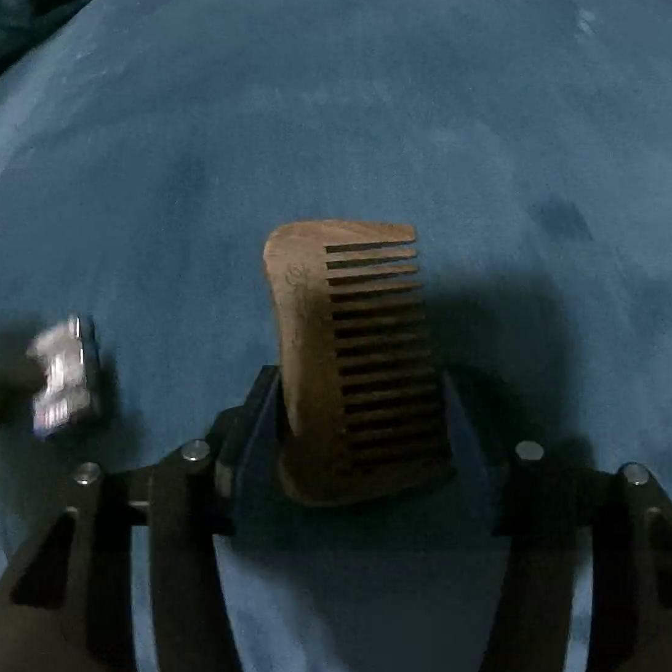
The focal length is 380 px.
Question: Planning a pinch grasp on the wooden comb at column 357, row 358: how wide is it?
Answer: roughly 47 mm

